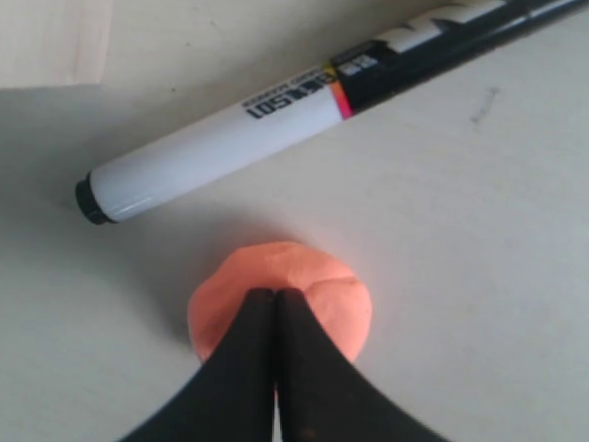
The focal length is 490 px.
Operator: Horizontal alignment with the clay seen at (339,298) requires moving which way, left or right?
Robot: Right
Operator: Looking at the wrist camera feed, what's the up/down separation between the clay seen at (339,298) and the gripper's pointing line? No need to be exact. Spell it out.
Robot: Up by five millimetres
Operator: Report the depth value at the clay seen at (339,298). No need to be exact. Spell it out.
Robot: One hundred twenty-three millimetres
